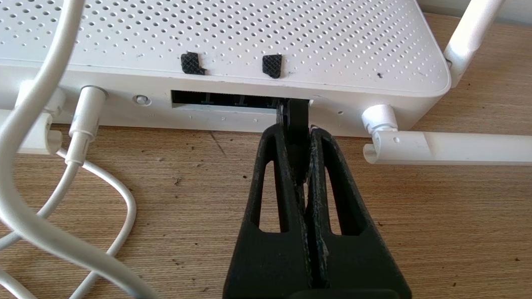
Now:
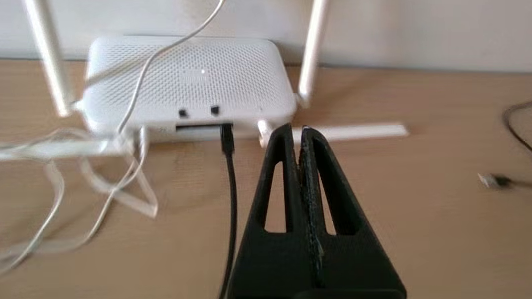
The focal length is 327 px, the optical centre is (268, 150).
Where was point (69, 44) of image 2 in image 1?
out of view
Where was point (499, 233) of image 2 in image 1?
out of view
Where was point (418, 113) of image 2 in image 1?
out of view
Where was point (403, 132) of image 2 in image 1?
out of view
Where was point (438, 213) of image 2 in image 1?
out of view
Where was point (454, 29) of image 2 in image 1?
out of view
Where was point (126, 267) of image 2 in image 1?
out of view
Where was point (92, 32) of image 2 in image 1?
out of view
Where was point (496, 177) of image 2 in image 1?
out of view
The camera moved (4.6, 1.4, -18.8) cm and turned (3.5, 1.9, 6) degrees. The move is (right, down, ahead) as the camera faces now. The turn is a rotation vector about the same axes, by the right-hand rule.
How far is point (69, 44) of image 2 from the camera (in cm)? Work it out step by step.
Match in image 1: out of view, so can't triangulate
Depth ≈ 33.4 cm
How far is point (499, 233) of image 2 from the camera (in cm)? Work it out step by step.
Match in image 1: out of view, so can't triangulate
Depth ≈ 32.5 cm
